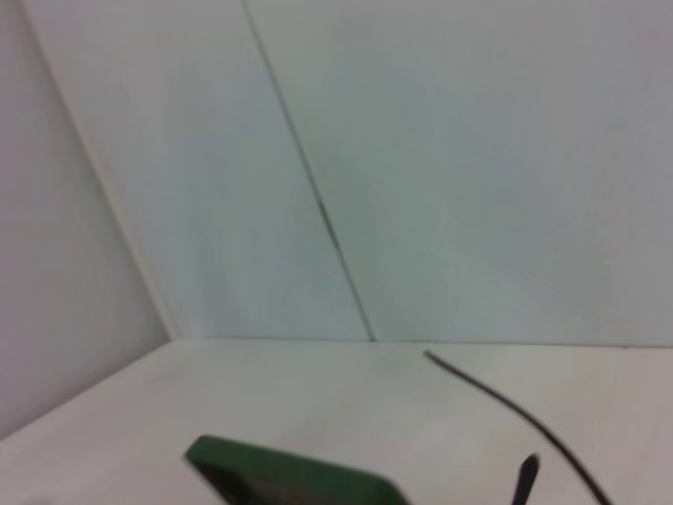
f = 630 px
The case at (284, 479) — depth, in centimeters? 31.4 centimeters
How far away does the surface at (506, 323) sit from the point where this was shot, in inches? 21.6 inches
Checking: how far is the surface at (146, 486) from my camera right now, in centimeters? 54.4 centimeters
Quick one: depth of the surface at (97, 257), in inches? 33.9 inches
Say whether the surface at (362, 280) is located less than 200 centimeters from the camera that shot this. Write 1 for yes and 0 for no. 1
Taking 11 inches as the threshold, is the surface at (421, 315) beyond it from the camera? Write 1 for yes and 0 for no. 1
